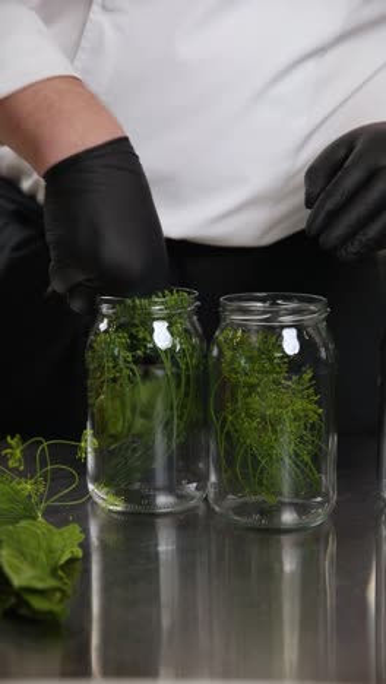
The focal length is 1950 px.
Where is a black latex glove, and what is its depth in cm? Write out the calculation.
Location: (103, 225)
Endpoints: (95, 146), (108, 294)
Apparent size = sqrt((108 - 95)**2 + (294 - 146)**2) = 149 px
Actual size ~ 11.7 cm
Distance from the camera = focal length * actual size / apparent size = 1950 * 11.7 / 149 = 153.1 cm
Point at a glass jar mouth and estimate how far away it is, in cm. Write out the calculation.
Location: (274, 307)
Endpoints: (220, 307), (328, 309)
Apparent size = sqrt((328 - 220)**2 + (309 - 307)**2) = 108 px
Actual size ~ 8.1 cm
Distance from the camera = focal length * actual size / apparent size = 1950 * 8.1 / 108 = 146.2 cm
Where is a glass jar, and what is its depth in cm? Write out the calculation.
Location: (274, 412)
Endpoints: (271, 295), (274, 526)
Apparent size = sqrt((274 - 271)**2 + (526 - 295)**2) = 231 px
Actual size ~ 17.2 cm
Distance from the camera = focal length * actual size / apparent size = 1950 * 17.2 / 231 = 145.2 cm
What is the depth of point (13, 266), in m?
1.867
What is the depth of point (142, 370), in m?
1.465
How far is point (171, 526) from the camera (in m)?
1.458
